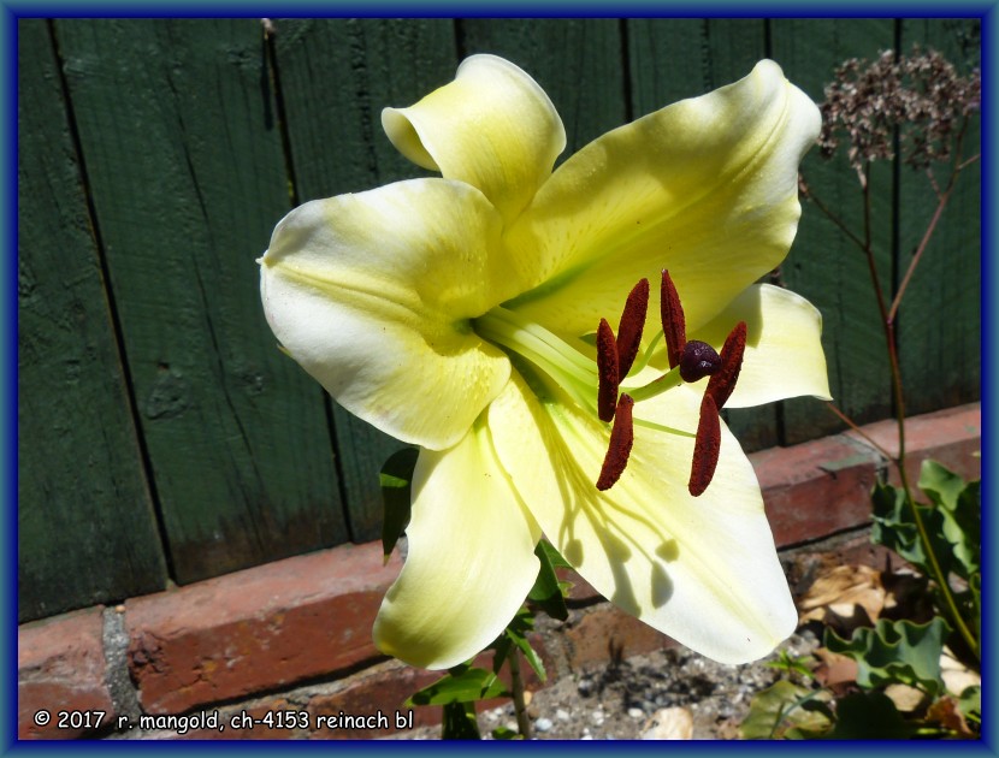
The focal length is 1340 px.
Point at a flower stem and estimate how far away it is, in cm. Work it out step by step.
Pixel: (896, 374)
Endpoints: (867, 165), (975, 656)
Apparent span = √((975 − 867)² + (656 − 165)²) = 503 px
True span ≈ 34.7 cm
Depth = focal length × true span / apparent span = 1340 × 34.7 / 503 = 92.4 cm
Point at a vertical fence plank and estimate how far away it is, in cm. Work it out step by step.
Pixel: (70, 380)
Endpoints: (31, 19), (94, 602)
Apparent span = √((94 − 31)² + (602 − 19)²) = 586 px
True span ≈ 40.8 cm
Depth = focal length × true span / apparent span = 1340 × 40.8 / 586 = 93.3 cm
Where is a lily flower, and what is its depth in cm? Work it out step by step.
Pixel: (544, 359)
Endpoints: (520, 70), (612, 599)
Apparent span = √((612 − 520)² + (599 − 70)²) = 537 px
True span ≈ 23.4 cm
Depth = focal length × true span / apparent span = 1340 × 23.4 / 537 = 58.4 cm
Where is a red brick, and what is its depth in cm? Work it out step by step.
Pixel: (258, 627)
Endpoints: (130, 665), (397, 572)
Apparent span = √((397 − 130)² + (665 − 572)²) = 283 px
True span ≈ 20.4 cm
Depth = focal length × true span / apparent span = 1340 × 20.4 / 283 = 96.6 cm
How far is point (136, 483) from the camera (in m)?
0.957
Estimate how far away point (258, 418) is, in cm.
96.9
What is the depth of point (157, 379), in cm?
94.4
